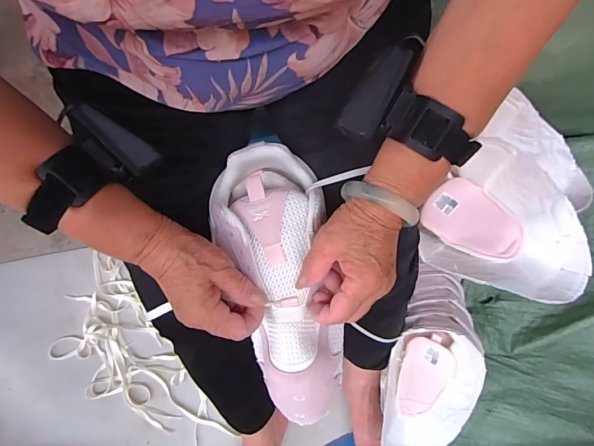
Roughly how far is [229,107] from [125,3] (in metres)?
0.145

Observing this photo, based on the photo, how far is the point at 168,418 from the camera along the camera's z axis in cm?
64.7

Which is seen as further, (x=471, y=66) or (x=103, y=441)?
(x=103, y=441)

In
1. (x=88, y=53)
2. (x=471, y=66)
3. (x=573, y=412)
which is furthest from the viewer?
(x=573, y=412)

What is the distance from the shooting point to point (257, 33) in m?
0.290

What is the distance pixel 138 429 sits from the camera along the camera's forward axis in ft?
2.108

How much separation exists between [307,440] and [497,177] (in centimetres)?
53.6

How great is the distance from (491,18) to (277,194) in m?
0.198

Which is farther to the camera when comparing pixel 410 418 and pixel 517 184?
pixel 410 418

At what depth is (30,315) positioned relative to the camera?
0.663 meters

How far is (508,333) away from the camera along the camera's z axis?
69.2 centimetres

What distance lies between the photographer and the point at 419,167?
0.924 feet

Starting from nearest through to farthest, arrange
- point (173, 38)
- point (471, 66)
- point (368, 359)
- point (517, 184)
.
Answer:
point (471, 66) < point (173, 38) < point (517, 184) < point (368, 359)

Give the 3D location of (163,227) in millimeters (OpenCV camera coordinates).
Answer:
(-105, 5, 292)

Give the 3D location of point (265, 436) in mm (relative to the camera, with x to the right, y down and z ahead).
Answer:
(-52, 348, 582)

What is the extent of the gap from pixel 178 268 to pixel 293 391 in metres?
0.156

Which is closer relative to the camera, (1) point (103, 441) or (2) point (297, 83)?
(2) point (297, 83)

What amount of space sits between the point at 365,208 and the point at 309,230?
0.207 ft

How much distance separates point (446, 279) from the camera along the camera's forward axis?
0.592 metres

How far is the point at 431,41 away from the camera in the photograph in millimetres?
282

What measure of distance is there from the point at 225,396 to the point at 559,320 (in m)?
0.591

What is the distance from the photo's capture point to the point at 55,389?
63.6 cm

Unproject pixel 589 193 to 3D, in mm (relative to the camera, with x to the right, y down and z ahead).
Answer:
(395, -38, 517)
